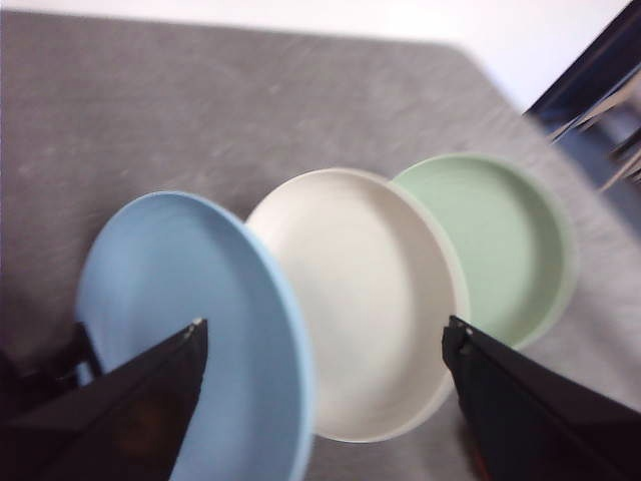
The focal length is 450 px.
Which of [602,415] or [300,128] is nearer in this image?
[602,415]

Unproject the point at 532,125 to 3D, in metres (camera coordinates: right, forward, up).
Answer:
(0.420, 0.940, 0.237)

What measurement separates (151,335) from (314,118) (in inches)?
16.35

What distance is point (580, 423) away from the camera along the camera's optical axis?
0.254ft

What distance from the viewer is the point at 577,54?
4.670 feet

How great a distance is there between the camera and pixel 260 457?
24.1 cm

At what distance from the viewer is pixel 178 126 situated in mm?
521

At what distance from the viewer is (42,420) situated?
3.08 inches

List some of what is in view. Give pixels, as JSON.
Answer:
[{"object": "blue plate", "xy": [188, 317]}]

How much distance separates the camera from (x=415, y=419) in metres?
0.303

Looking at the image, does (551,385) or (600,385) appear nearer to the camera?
(551,385)

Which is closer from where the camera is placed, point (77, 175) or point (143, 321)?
point (143, 321)

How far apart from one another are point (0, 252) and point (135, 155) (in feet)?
0.517

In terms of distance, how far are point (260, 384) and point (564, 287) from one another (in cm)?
29.4

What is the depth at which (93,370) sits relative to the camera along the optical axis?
0.287m

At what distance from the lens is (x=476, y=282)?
1.489 ft

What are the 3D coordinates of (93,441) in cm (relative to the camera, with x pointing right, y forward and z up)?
(-4.0, 7.8, -3.4)

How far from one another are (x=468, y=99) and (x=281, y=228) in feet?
2.105
